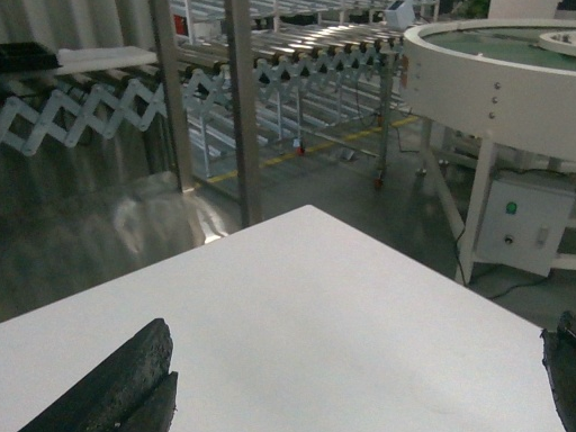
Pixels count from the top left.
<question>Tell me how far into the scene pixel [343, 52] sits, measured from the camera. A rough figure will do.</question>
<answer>approx. 2182 mm</answer>
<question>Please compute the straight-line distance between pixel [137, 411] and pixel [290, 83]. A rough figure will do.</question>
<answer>approx. 1998 mm</answer>
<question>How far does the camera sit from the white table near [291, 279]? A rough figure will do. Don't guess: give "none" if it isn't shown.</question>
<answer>approx. 552 mm</answer>
